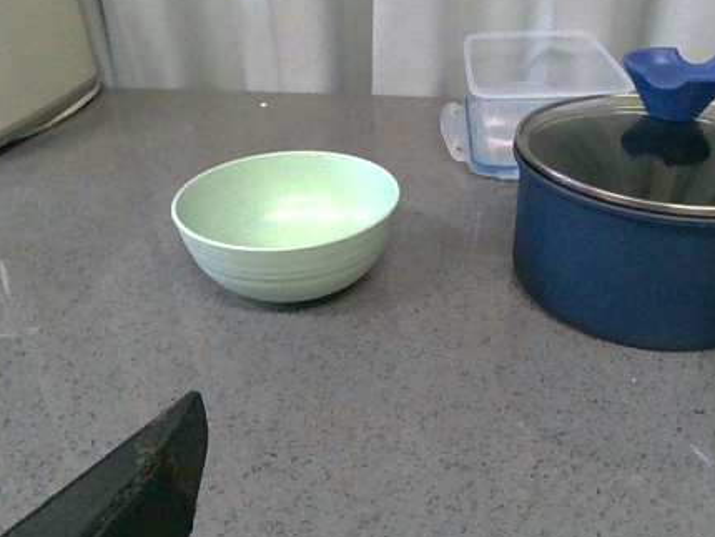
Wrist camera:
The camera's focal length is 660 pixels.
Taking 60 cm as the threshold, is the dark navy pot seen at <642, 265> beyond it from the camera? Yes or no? no
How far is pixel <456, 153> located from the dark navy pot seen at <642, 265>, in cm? They're about 28.8 cm apart.
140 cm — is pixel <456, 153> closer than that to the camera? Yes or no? yes
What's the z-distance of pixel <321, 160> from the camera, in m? About 0.444 m.
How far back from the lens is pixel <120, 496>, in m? Somewhere near 0.078 m.
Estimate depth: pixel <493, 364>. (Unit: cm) Its depth is about 33.4 cm.
